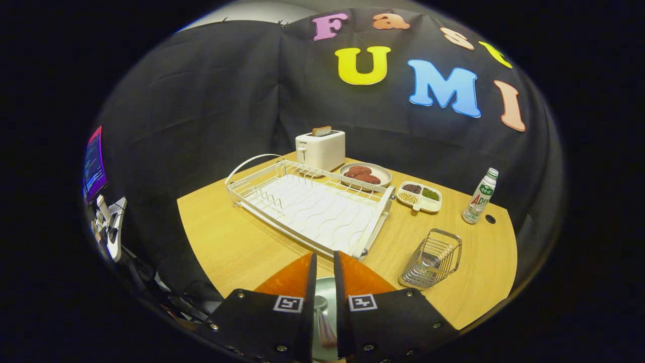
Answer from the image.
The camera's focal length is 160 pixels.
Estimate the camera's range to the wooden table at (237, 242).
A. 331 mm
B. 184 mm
A. 331 mm
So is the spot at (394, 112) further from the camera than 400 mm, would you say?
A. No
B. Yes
B. Yes
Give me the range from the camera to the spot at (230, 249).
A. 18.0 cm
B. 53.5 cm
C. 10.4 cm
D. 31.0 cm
D. 31.0 cm
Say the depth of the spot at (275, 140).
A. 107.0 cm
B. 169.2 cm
A. 107.0 cm
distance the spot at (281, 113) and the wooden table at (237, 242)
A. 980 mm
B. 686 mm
A. 980 mm
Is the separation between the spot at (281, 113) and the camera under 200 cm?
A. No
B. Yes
B. Yes
